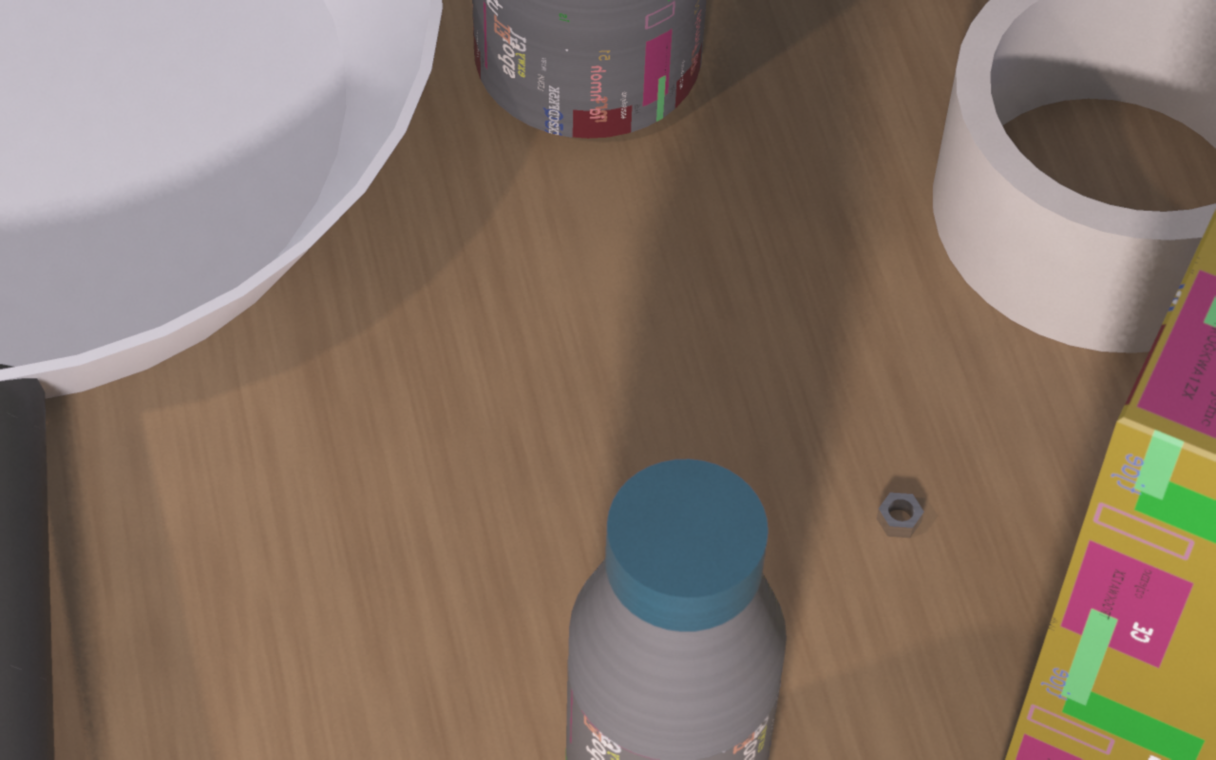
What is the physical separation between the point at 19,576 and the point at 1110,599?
23.3cm

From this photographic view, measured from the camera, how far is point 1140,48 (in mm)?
713

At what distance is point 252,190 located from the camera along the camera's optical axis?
27.66 inches

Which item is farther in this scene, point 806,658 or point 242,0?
point 242,0

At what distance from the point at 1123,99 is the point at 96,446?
0.956 ft

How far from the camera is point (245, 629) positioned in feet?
2.081

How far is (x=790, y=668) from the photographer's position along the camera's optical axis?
24.87 inches

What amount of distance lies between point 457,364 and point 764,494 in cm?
8.5

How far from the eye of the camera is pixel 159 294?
0.683 m

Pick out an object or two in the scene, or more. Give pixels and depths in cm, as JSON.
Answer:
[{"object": "bottle", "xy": [677, 624], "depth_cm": 49.7}]

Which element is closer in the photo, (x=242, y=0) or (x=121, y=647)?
(x=121, y=647)

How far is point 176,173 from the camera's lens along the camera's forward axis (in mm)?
705

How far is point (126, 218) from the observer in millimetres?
697

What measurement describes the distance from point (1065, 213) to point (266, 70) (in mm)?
222

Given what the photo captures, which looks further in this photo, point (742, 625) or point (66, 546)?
point (66, 546)

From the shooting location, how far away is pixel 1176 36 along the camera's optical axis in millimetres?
705

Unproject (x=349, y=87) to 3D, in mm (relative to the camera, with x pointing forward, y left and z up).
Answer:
(721, 70, 79)

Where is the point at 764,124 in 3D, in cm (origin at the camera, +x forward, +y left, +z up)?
(72.4, -4.2, 6.9)
